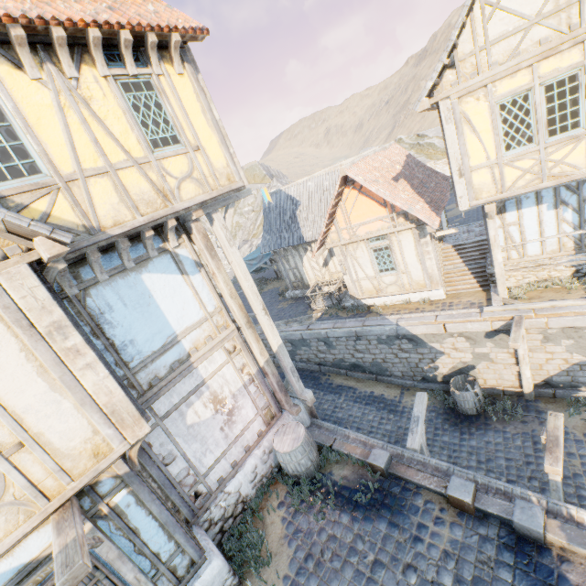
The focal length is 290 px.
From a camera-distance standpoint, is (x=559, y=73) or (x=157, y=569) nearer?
(x=157, y=569)

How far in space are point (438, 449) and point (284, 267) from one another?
12248 millimetres

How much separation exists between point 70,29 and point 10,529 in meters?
7.03

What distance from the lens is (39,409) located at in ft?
12.7

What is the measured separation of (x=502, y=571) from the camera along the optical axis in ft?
15.3

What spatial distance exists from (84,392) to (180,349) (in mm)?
2276

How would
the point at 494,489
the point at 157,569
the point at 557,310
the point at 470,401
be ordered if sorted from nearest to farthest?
the point at 157,569, the point at 494,489, the point at 557,310, the point at 470,401

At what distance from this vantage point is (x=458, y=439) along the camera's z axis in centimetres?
1017

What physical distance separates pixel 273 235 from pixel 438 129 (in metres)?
27.2

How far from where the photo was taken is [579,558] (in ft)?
14.7

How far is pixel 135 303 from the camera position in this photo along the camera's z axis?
5754 millimetres

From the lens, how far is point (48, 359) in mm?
3898

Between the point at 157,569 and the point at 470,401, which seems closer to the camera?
the point at 157,569

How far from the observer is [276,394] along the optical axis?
8227mm

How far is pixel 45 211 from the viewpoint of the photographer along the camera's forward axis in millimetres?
4363

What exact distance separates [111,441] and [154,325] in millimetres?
2249

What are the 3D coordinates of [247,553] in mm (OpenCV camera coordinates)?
(-969, 5567, 6262)

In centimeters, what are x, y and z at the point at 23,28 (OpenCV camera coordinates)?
(-377, -369, 410)

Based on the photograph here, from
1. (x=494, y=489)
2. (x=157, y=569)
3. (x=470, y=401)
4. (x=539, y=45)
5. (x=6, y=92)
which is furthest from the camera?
(x=470, y=401)

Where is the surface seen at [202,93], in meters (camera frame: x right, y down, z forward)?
(-1.94, -4.28, 6.30)

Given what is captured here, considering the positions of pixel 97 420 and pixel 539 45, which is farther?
pixel 539 45

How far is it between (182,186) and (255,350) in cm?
423

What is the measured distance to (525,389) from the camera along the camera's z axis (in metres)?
10.3
